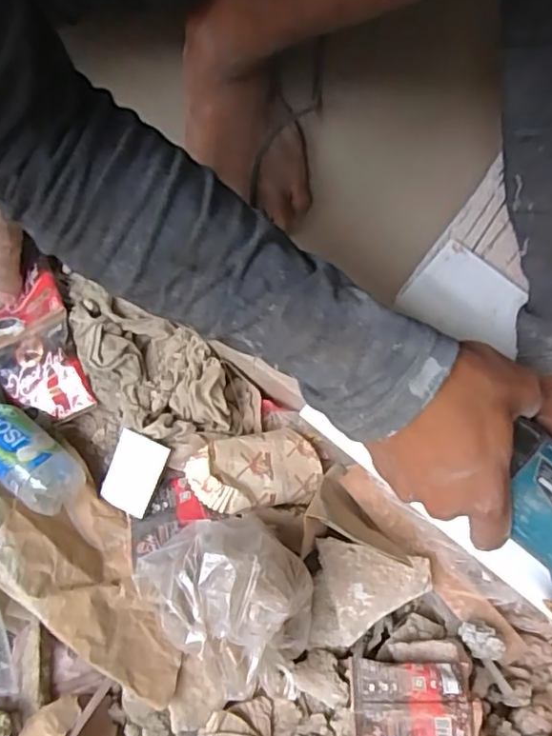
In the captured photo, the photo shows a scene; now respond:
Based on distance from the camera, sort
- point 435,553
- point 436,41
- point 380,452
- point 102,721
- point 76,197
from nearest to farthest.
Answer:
point 76,197 < point 380,452 < point 102,721 < point 435,553 < point 436,41

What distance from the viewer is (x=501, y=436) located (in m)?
0.326

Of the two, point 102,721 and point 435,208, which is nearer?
point 102,721

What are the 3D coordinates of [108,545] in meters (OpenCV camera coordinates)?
(-0.164, 0.172, 0.526)

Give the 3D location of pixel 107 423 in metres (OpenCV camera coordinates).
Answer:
(-0.173, 0.058, 0.574)

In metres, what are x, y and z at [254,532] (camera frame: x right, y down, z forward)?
(-0.019, 0.134, 0.451)

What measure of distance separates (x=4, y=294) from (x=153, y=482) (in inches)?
10.60

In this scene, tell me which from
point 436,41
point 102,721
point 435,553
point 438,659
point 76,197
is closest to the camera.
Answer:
point 76,197

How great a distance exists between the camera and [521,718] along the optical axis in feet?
1.667

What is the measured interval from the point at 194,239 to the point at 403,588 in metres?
0.384

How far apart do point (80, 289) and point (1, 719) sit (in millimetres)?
421

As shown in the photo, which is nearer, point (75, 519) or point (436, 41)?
point (75, 519)

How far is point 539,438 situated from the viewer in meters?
0.362

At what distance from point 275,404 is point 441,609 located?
26.3cm

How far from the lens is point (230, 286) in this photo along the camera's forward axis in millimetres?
319

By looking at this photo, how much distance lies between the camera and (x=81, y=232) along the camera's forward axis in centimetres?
31.8

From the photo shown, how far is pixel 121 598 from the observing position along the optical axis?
47.8 cm

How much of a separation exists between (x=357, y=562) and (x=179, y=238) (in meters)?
0.355

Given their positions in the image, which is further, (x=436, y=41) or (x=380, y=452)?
(x=436, y=41)

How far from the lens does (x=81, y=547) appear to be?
50.4 centimetres

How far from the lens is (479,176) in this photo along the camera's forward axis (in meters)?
0.584

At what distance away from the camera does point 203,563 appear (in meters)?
0.428

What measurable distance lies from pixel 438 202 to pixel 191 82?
240 millimetres
